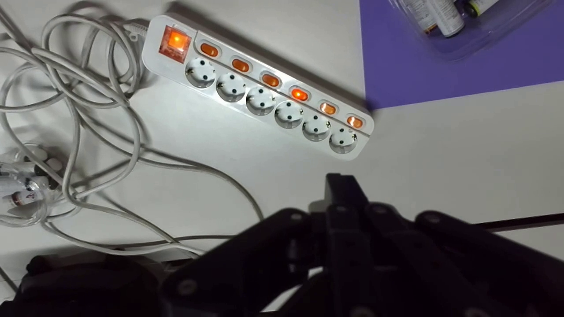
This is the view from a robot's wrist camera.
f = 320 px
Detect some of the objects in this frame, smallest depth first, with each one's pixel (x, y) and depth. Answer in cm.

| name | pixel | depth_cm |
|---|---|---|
| clear plastic container | [503, 16] | 39.3 |
| white power strip | [177, 49] | 40.0 |
| purple sheet | [399, 69] | 43.9 |
| white power cable | [81, 90] | 46.1 |
| white bottle | [9, 185] | 47.7 |
| white bottle | [26, 168] | 48.2 |
| clear plastic container | [27, 197] | 49.7 |
| white bottle | [22, 198] | 49.8 |

